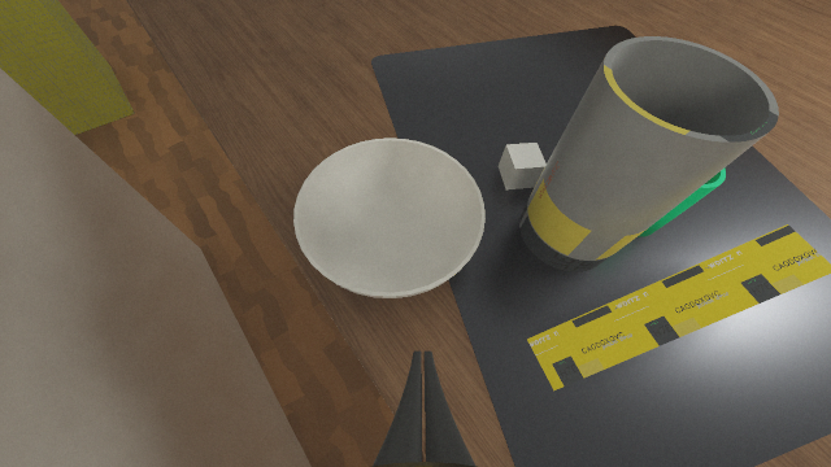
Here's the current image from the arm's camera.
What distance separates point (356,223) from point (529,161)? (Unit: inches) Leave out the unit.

7.1

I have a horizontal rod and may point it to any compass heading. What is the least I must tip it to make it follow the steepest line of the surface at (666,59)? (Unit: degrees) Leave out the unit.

90

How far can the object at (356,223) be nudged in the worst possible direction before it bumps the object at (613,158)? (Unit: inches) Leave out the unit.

1.8

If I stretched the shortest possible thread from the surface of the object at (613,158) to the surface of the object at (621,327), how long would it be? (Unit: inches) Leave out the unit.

1.3

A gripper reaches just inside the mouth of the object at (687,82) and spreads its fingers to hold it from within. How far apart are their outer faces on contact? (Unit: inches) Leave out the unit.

3.3

